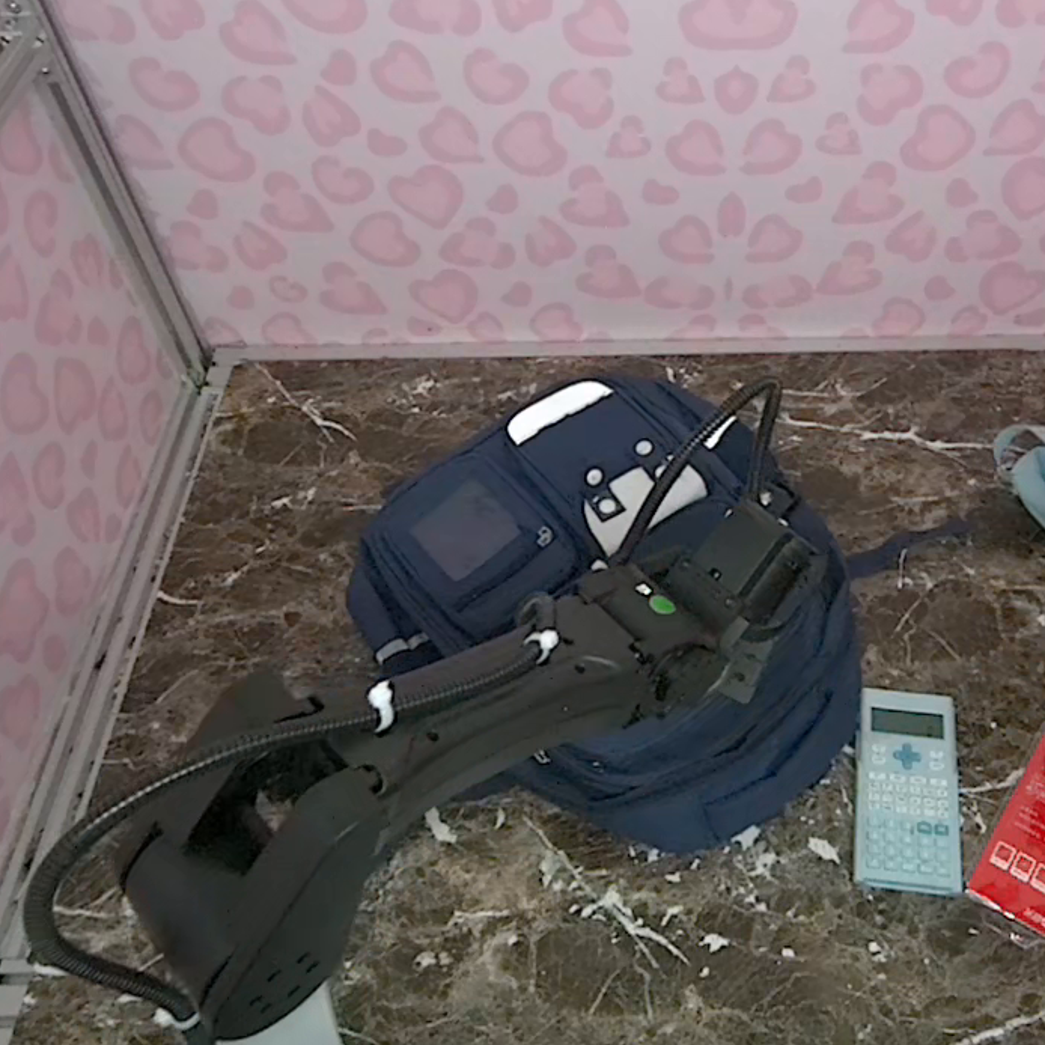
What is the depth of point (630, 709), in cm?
62.1
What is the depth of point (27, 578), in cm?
98.6
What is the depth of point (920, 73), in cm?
103.0
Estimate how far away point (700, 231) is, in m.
1.158
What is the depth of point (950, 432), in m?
1.157
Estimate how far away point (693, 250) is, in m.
1.175
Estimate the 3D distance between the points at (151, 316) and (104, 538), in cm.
23.8
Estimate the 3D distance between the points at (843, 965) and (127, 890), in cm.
53.4
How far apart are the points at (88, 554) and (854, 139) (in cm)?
83.3
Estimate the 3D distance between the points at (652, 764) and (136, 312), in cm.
73.5
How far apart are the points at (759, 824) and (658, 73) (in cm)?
65.6
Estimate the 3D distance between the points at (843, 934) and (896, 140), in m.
0.699
